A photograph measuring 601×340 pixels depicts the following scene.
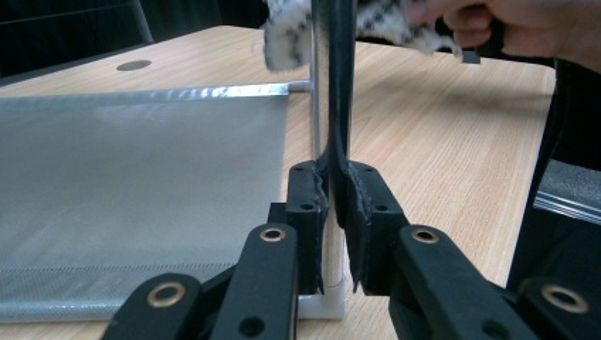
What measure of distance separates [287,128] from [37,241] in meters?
0.20

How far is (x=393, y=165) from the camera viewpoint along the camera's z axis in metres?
0.23

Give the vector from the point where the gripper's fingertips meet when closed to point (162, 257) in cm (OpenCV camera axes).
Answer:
(-8.8, 4.2, 6.0)

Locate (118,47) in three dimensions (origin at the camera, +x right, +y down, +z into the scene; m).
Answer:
(-0.951, -0.640, 1.588)

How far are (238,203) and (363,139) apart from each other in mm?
119

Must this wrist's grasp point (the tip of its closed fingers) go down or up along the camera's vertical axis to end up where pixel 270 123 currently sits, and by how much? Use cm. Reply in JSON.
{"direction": "up", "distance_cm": 5.1}

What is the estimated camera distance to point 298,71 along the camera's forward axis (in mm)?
404

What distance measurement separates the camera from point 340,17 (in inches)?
2.77

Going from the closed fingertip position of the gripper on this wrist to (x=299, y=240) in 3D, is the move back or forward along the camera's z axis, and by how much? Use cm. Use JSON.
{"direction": "back", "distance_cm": 3.5}

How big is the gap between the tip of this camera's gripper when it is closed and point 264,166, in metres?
0.13

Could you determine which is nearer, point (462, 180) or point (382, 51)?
point (462, 180)

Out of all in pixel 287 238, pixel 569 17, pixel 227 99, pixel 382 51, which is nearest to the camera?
pixel 287 238

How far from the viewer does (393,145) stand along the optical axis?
9.87 inches

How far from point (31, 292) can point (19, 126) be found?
246 mm

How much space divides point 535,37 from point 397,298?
276 millimetres

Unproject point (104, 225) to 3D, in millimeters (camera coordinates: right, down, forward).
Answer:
(-126, 36, 196)

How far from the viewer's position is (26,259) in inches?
6.97

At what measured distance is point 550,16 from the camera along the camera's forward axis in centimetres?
22.1

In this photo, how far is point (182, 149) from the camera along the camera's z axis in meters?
0.26

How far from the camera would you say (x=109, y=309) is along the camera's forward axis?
0.455 feet

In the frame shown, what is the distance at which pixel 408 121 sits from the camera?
0.28 meters

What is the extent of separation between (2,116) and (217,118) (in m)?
0.25

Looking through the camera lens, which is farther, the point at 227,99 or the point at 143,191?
the point at 227,99

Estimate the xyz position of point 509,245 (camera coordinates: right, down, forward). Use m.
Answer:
(0.112, 0.041, 0.165)

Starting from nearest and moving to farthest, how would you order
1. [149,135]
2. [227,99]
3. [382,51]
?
1. [149,135]
2. [227,99]
3. [382,51]

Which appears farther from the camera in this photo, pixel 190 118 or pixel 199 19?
pixel 199 19

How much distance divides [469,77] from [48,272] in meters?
0.42
